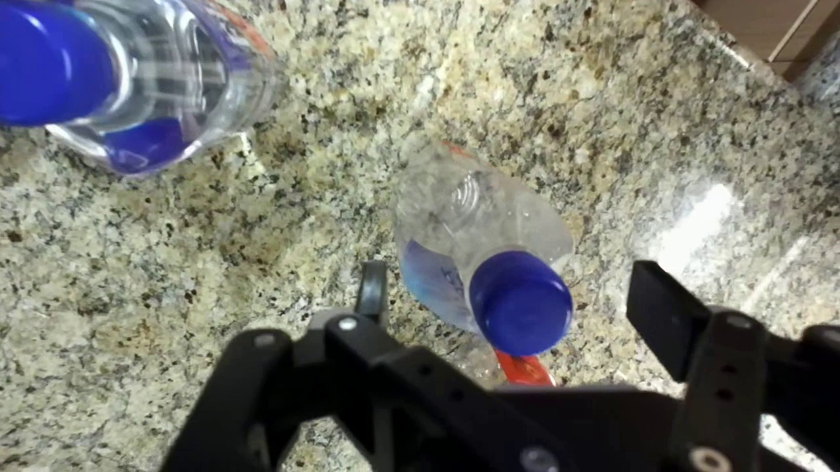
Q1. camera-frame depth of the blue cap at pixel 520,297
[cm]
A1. 14.6

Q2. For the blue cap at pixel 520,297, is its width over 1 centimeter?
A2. yes

